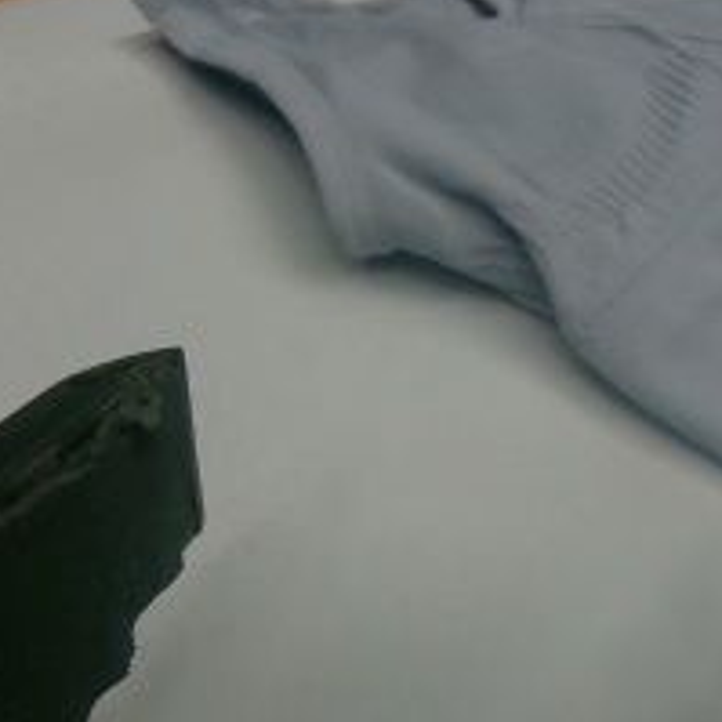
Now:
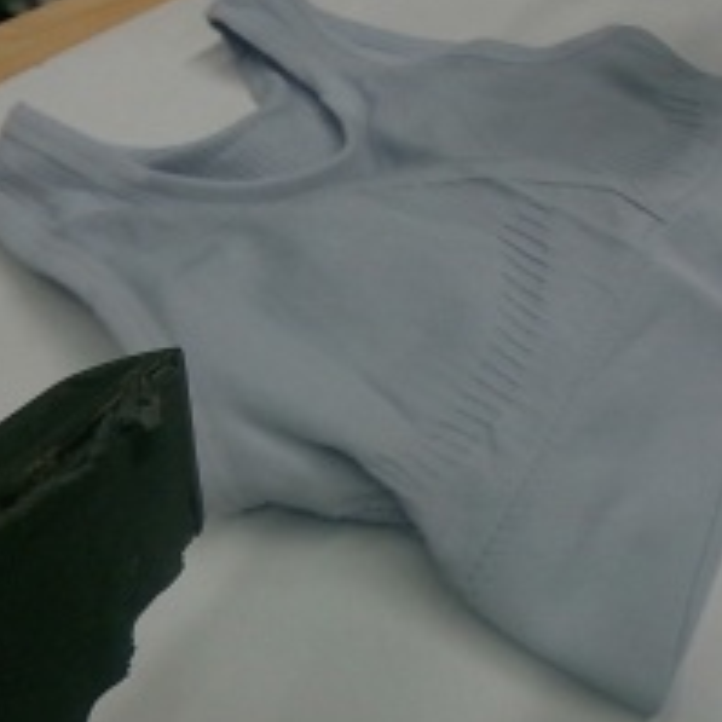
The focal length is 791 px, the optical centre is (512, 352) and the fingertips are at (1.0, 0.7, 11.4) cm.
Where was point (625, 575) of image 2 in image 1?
out of view
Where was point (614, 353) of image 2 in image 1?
out of view
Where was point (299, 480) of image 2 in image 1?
[433, 221]
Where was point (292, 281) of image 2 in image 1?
[445, 77]
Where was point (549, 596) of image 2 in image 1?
[664, 356]
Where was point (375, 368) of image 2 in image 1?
[514, 156]
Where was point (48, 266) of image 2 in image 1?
[218, 59]
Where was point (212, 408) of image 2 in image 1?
[361, 153]
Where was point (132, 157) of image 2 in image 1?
out of view
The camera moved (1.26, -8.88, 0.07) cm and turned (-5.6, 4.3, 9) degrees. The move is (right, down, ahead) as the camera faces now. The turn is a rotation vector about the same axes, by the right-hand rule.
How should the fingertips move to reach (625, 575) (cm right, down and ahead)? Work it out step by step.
Match in image 1: out of view, so can't triangulate
Depth ≈ 22.1 cm
Right of the camera = (x - centre x) × depth / focal length = (625 - 512) × 22.1 / 791 = 3.2 cm
Down from the camera = (y - centre y) × depth / focal length = (575 - 352) × 22.1 / 791 = 6.2 cm
Offset = (right, down, depth) - fingertips = (3.2, 6.2, 22.1) - (1.0, 0.7, 11.4) = (2.2, 5.5, 10.7) cm
Is that point where the fingertips would close? no
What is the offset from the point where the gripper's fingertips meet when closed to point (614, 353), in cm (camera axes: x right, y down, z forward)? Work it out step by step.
Match in image 1: out of view, so can't triangulate
Depth ≈ 25.1 cm
Right of the camera = (x - centre x) × depth / focal length = (614 - 512) × 25.1 / 791 = 3.2 cm
Down from the camera = (y - centre y) × depth / focal length = (353 - 352) × 25.1 / 791 = 0.0 cm
Offset = (right, down, depth) - fingertips = (3.2, 0.0, 25.1) - (1.0, 0.7, 11.4) = (2.2, -0.7, 13.7) cm
Is that point where the fingertips would close? no
